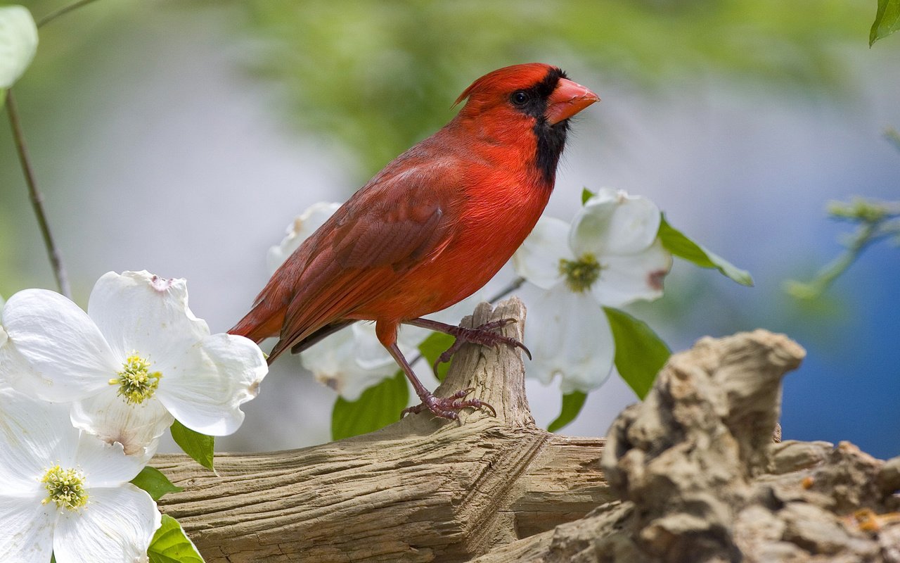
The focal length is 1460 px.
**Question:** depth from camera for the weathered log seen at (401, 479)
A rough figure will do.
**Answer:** ~518 mm

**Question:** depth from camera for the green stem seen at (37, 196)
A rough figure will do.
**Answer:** ~596 mm

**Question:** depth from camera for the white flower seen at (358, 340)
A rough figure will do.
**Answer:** ~631 mm

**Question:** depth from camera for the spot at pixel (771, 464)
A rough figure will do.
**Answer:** ~443 mm

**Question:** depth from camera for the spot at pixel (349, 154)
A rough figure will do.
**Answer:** ~783 mm

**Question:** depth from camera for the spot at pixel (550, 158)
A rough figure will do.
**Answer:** ~625 mm

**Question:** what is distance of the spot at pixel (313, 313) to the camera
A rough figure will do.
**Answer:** ~599 mm

